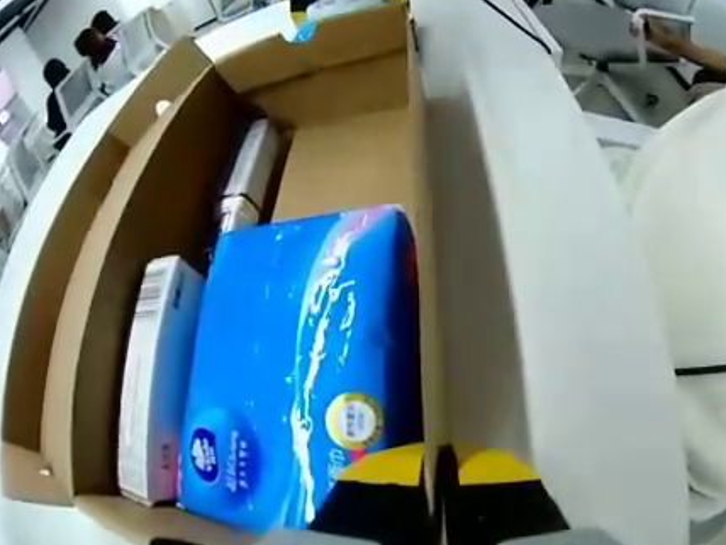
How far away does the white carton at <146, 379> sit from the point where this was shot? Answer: Its depth is about 136 mm.
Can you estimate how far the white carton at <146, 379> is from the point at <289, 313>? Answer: 78 mm
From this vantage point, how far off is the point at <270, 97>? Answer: It's about 256 mm away.
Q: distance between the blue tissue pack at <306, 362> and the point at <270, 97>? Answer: I get 222 mm.
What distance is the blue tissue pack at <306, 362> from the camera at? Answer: It's about 124 mm away.
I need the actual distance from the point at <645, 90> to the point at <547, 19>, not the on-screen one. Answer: Roughly 667 mm in a straight line.
